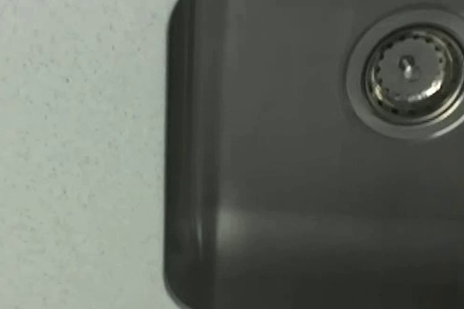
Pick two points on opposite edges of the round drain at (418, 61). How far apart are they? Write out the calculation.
Actual size ≈ 10.9 cm
Opposite edges: (411, 138), (424, 8)
Size in pixels = sqrt((424 - 411)^2 + (138 - 8)^2) = 131 px
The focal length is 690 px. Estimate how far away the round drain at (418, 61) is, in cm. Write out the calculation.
Depth = focal length * actual size / size in pixels = 690 * 10.9 / 131 = 57.4 cm
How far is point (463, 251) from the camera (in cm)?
64.8
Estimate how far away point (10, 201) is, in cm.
50.8
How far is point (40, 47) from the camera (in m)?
0.445
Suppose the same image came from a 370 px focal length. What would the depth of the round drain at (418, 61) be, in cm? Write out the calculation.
Depth = focal length * actual size / size in pixels = 370 * 10.9 / 131 = 30.8 cm
